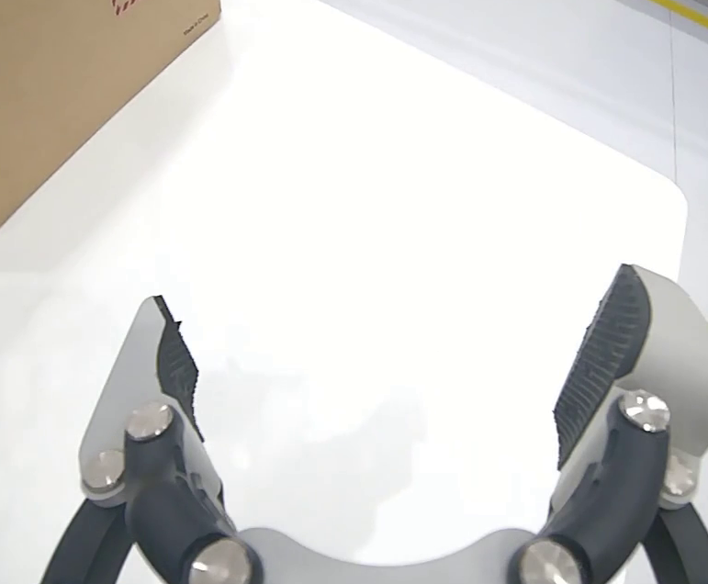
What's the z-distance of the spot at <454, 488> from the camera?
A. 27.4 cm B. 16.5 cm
A
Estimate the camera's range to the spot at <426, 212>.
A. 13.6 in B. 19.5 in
A
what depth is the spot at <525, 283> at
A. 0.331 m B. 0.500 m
A
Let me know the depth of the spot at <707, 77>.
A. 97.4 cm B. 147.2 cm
B
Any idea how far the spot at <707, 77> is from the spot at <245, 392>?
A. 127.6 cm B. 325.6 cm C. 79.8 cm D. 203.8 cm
D
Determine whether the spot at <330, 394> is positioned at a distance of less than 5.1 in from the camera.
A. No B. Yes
A
